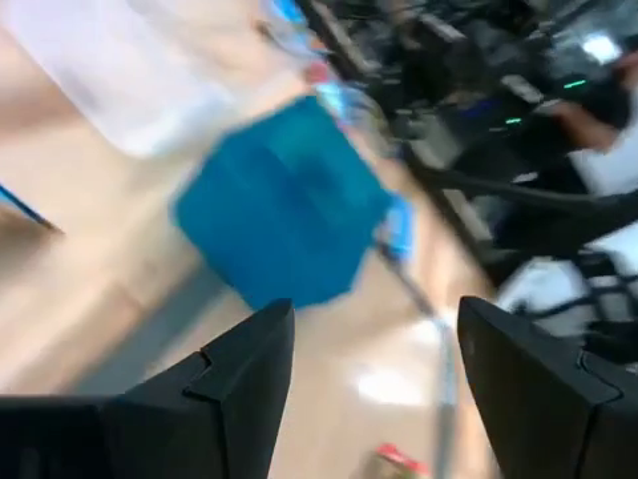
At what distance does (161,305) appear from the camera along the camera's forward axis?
0.826 feet

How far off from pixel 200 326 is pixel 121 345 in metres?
0.050

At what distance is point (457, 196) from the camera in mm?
803

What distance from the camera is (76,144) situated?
26.2 cm

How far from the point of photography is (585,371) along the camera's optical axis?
2.52 inches

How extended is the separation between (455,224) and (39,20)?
2.160 ft

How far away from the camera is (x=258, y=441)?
77 millimetres

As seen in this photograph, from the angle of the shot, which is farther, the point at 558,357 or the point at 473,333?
the point at 473,333

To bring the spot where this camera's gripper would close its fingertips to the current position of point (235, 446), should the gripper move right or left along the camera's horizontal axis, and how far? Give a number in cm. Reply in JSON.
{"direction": "left", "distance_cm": 2.8}

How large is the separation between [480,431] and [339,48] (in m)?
0.608

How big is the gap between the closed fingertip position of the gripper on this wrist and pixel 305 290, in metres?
0.171

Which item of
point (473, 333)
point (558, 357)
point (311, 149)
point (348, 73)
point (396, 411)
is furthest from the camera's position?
point (348, 73)

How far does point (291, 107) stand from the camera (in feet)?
1.189

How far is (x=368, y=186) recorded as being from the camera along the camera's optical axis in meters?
0.426

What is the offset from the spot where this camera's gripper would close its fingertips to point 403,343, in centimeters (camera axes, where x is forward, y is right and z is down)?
(32.9, 7.1, 8.7)

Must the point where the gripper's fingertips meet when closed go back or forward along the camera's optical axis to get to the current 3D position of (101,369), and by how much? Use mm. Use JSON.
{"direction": "forward", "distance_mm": 103}

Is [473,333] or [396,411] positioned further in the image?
[396,411]

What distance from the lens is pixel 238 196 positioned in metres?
0.259

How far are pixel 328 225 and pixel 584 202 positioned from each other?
19.59 inches

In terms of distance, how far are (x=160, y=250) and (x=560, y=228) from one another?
68.5cm

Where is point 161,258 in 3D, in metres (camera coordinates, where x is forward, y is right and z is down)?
(0.267, -0.096, 0.012)

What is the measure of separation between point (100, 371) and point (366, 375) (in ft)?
0.716

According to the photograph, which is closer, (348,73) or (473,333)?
(473,333)

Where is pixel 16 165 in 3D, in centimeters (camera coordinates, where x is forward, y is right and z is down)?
(22.9, -15.6, -3.8)

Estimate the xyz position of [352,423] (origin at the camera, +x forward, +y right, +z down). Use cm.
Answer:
(32.3, 2.6, 13.9)

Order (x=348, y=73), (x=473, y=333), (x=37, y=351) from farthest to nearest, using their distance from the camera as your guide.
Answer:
(x=348, y=73)
(x=37, y=351)
(x=473, y=333)

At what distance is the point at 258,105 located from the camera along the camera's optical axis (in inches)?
17.60
